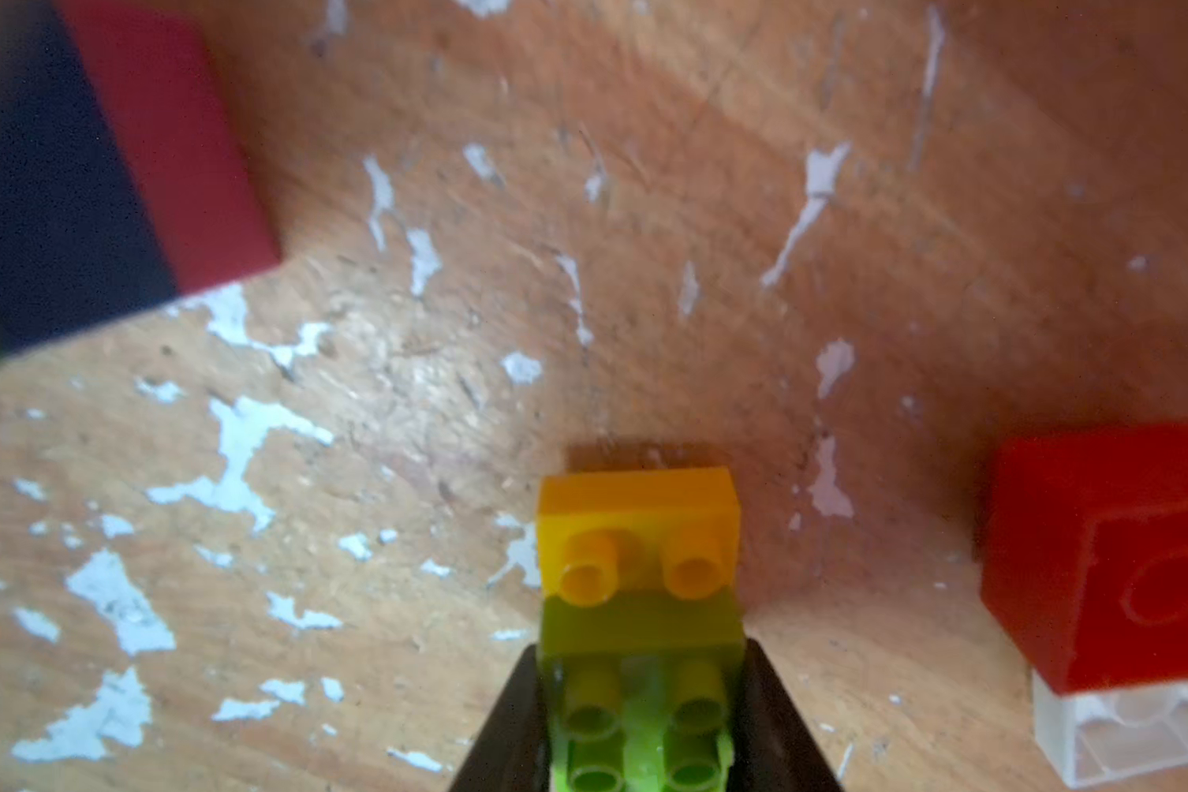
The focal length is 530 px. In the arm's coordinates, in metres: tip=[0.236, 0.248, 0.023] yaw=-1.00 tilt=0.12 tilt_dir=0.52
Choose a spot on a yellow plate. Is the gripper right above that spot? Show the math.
Yellow plate: pixel (639, 514)
Going straight down, the gripper lands at: (645, 670)
Error right in the image ≈ -0.001 m
Error up in the image ≈ 0.032 m
Image right, in the arm's axes = (cos(yaw), sin(yaw)) = (cos(-1.00), sin(-1.00)) = (0.540, -0.841)
Image up, in the arm's axes = (-sin(yaw), cos(yaw)) = (0.841, 0.540)
Move = error right × image right + error up × image up = -0.001 × (0.540, -0.841) + 0.032 × (0.841, 0.540) = (0.026, 0.018) m
Goal = tip + move = (0.236, 0.248) + (0.026, 0.018) = (0.262, 0.266) m
Length of the move = √(0.026² + 0.018²) = 0.032 m
Lined up (within 0.02 m)? 0.032 ≥ 0.02, so no
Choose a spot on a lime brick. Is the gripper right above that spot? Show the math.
Lime brick: pixel (642, 760)
Going straight down, the gripper lands at: (645, 670)
Error right in the image ≈ 0.000 m
Error up in the image ≈ -0.008 m
Image right, in the arm's axes = (cos(yaw), sin(yaw)) = (cos(-1.00), sin(-1.00)) = (0.540, -0.841)
Image up, in the arm's axes = (-sin(yaw), cos(yaw)) = (0.841, 0.540)
Move = error right × image right + error up × image up = 0.000 × (0.540, -0.841) + (-0.008) × (0.841, 0.540) = (-0.007, -0.004) m
Goal = tip + move = (0.236, 0.248) + (-0.007, -0.004) = (0.229, 0.244) m
Length of the move = √((-0.007)² + (-0.004)²) = 0.008 m
Lined up (within 0.02 m)? 0.008 < 0.02, so yes
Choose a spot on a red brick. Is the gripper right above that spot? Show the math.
Red brick: pixel (1147, 554)
Going straight down, the gripper lands at: (645, 670)
Error right in the image ≈ 0.072 m
Error up in the image ≈ 0.030 m
Image right, in the arm's axes = (cos(yaw), sin(yaw)) = (cos(-1.00), sin(-1.00)) = (0.540, -0.841)
Image up, in the arm's axes = (-sin(yaw), cos(yaw)) = (0.841, 0.540)
Move = error right × image right + error up × image up = 0.072 × (0.540, -0.841) + 0.030 × (0.841, 0.540) = (0.064, -0.044) m
Goal = tip + move = (0.236, 0.248) + (0.064, -0.044) = (0.300, 0.204) m
Length of the move = √(0.064² + (-0.044)²) = 0.078 m
Lined up (within 0.02 m)? 0.078 ≥ 0.02, so no
